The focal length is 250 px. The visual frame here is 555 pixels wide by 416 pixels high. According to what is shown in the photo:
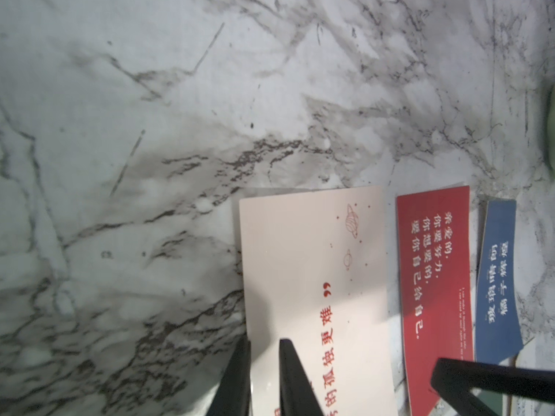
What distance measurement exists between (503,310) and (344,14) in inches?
10.51

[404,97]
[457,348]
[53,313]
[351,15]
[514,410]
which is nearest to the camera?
[53,313]

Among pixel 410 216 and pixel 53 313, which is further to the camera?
pixel 410 216

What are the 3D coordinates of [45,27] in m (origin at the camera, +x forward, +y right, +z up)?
(0.057, -0.057, 0.042)

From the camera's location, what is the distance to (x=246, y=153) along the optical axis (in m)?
0.09

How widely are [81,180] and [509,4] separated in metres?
0.32

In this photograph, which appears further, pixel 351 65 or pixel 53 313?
pixel 351 65

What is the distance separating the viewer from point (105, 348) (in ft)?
0.21

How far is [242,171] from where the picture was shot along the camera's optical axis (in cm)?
8.7

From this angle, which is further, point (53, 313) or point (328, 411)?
point (328, 411)

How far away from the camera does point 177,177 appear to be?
0.07 meters

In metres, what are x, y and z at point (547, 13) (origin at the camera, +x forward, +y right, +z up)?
(0.269, 0.267, 0.183)

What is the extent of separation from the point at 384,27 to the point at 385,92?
0.03 meters

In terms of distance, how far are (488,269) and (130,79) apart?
10.65 inches

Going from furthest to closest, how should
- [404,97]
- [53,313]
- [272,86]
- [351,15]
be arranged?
1. [404,97]
2. [351,15]
3. [272,86]
4. [53,313]

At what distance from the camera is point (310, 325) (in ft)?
0.34

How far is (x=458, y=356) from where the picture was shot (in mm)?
187

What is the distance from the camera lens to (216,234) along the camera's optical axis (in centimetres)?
8.2

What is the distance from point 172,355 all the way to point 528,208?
0.34m

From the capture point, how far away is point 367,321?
126 millimetres

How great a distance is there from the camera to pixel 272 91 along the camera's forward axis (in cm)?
9.4

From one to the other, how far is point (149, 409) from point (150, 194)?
0.06 m

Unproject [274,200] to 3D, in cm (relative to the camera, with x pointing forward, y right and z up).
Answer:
(9.5, -0.1, 0.3)
